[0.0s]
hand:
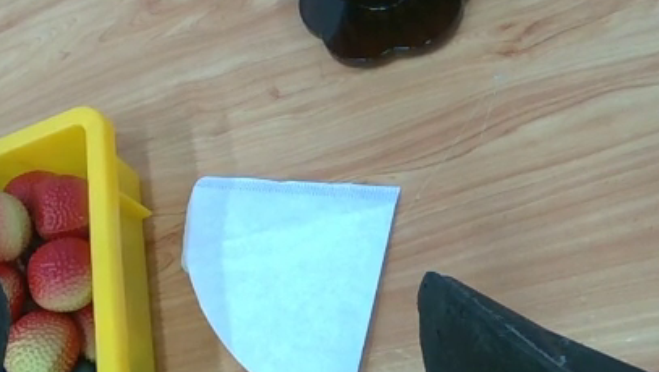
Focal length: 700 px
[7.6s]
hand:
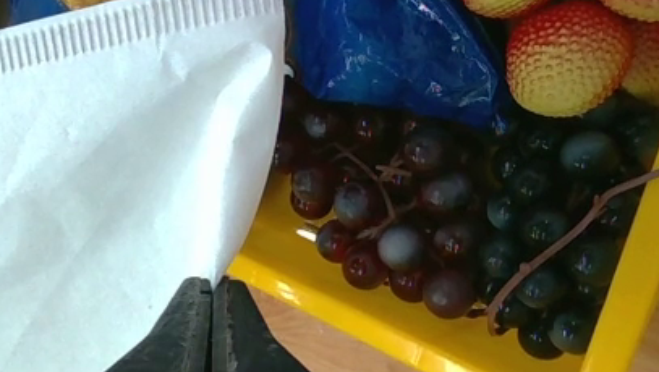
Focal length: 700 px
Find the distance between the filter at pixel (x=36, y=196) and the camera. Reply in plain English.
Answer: Around 0.14 meters.
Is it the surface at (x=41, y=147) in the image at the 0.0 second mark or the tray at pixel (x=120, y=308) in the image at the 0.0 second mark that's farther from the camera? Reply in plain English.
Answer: The surface at (x=41, y=147) in the image at the 0.0 second mark is the more distant one.
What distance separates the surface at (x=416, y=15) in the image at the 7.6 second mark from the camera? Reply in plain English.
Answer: 0.27 meters, roughly.
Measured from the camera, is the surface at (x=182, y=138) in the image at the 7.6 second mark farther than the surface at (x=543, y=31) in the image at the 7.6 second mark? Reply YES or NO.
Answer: NO
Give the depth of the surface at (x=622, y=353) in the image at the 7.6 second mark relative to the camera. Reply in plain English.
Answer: I'd say 0.23 meters.
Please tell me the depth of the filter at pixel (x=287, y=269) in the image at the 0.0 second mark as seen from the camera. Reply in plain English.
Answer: The filter at pixel (x=287, y=269) in the image at the 0.0 second mark sits about 0.35 meters away.
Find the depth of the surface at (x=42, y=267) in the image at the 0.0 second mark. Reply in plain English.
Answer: Estimated at 0.31 meters.
